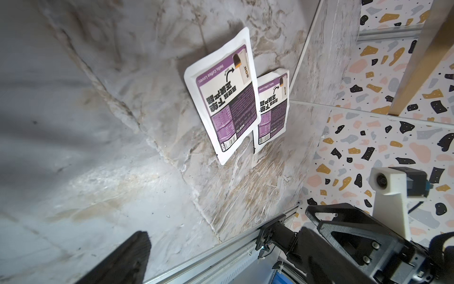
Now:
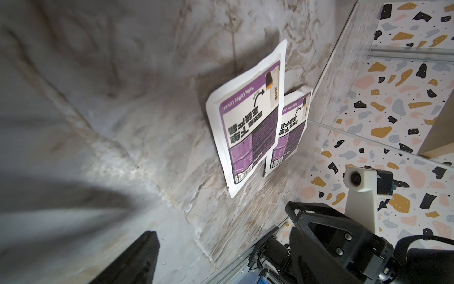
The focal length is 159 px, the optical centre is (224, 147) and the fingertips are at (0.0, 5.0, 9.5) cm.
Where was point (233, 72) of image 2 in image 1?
[205, 55]
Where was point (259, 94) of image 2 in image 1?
[229, 71]
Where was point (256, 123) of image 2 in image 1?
[231, 96]
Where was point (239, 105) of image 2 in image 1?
[212, 79]
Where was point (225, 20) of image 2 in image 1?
[192, 16]
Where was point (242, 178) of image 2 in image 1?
[229, 147]
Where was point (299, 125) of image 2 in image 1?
[280, 103]
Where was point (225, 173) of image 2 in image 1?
[211, 140]
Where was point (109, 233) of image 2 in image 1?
[123, 174]
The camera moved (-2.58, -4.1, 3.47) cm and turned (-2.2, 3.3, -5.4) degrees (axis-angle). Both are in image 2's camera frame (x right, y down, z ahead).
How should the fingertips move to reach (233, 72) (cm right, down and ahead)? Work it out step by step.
Match in image 1: (205, 55)
Lens distortion: small
Without the rotation = (205, 55) rotated by (2.2, -3.3, 5.4) degrees = (204, 44)
Parallax in x = 204 - 233 = -29 px
Pixels from centre = 204 - 224 = -20 px
Depth = (focal length · move right - pixels from centre · move ahead) / parallax = (159 · (-2.58) - (-20) · 3.47) / (-29) = (-410.22 - (-69.4)) / (-29) = -340.82 / (-29) = 11.8 cm
Right of the camera ≈ 0.7 cm
Down from the camera ≈ -5.2 cm
From the fingertips = (right, down, depth) - fingertips = (0.7, -5.2, 11.8) - (0.0, 5.0, 9.5) = (0.7, -10.2, 2.3) cm
If I closed now, would that point be between the fingertips? no
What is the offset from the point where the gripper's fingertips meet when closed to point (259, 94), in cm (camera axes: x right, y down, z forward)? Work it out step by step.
Match in image 1: (229, 71)
Lens distortion: small
Without the rotation = (229, 71) rotated by (2.2, -3.3, 5.4) degrees = (227, 64)
Parallax in x = 227 - 259 = -32 px
Pixels from centre = 227 - 224 = 3 px
Depth = (focal length · move right - pixels from centre · move ahead) / parallax = (159 · (-2.58) - 3 · 3.47) / (-32) = (-410.22 - 10.41) / (-32) = -420.63 / (-32) = 13.1 cm
Right of the camera ≈ 2.9 cm
Down from the camera ≈ -4.1 cm
From the fingertips = (right, down, depth) - fingertips = (2.9, -4.1, 13.1) - (0.0, 5.0, 9.5) = (2.9, -9.1, 3.6) cm
If I closed now, would that point be between the fingertips? no
